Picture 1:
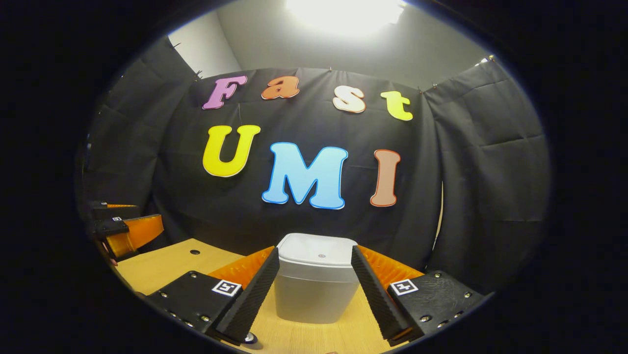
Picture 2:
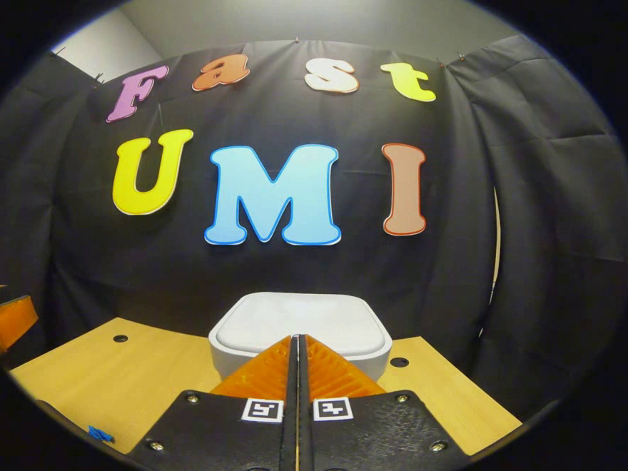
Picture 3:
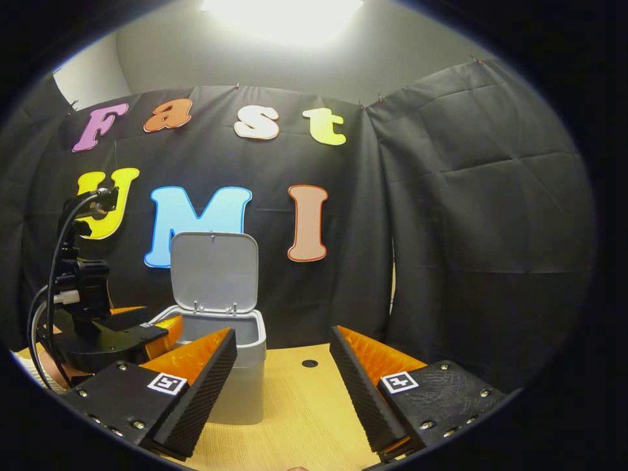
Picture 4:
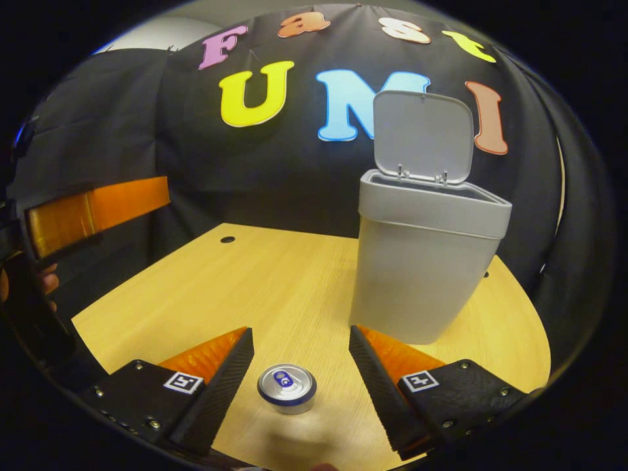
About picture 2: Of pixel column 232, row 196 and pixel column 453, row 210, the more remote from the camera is pixel column 453, row 210.
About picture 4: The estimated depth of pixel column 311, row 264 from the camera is 52cm.
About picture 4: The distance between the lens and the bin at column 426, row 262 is 22cm.
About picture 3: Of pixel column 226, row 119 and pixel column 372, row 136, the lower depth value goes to pixel column 226, row 119.
